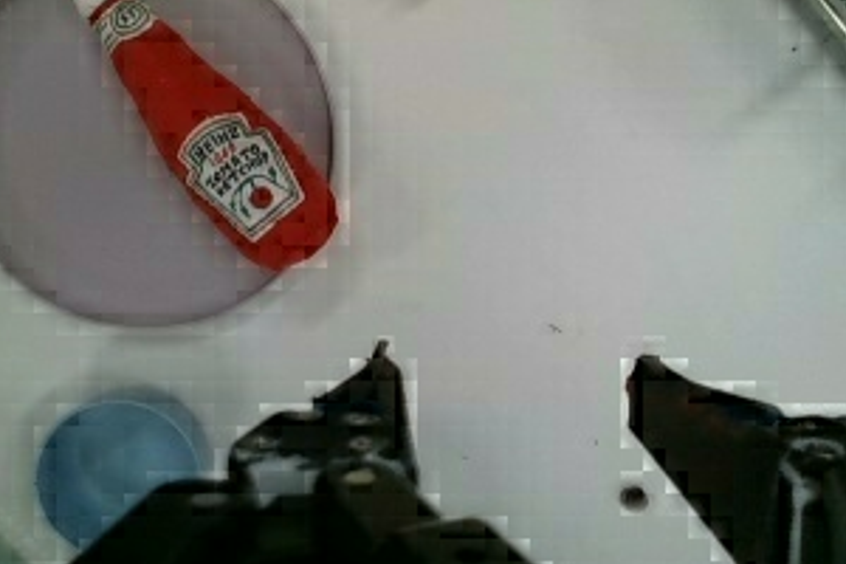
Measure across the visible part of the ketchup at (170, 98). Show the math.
Physical size ~ 20.7 cm
Endpoints: (77, 5), (318, 246)
Size in pixels = sqrt((318 - 77)**2 + (246 - 5)**2) = 341 px
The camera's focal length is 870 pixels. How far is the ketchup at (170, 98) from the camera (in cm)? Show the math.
Depth = focal length * physical size / size in pixels = 870 * 20.7 / 341 = 52.8 cm
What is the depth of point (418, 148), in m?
0.55
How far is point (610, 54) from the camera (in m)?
0.56
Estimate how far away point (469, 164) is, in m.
0.55
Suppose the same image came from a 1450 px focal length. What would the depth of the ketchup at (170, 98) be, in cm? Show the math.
Depth = focal length * physical size / size in pixels = 1450 * 20.7 / 341 = 88.0 cm
